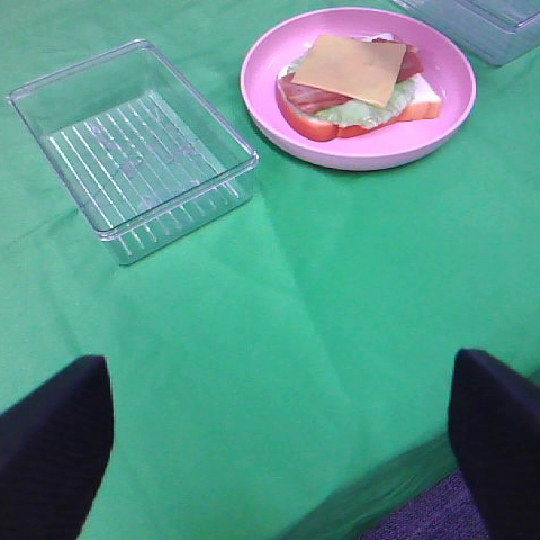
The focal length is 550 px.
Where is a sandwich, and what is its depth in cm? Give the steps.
Location: (352, 87)
Edges: (277, 100), (423, 66)
Size in the image = √((423 - 277)² + (100 - 66)²) = 150 px
Real size ≈ 13.5 cm
Distance from the camera = focal length · real size / size in the image = 550 · 13.5 / 150 = 49.5 cm
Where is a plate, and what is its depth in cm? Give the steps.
Location: (399, 143)
Edges: (241, 88), (475, 88)
Size in the image = 475 - 241 = 234 px
Real size ≈ 20.8 cm
Distance from the camera = focal length · real size / size in the image = 550 · 20.8 / 234 = 48.9 cm
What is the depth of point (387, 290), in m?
0.41
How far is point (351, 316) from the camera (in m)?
0.40
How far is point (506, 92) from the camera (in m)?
0.53
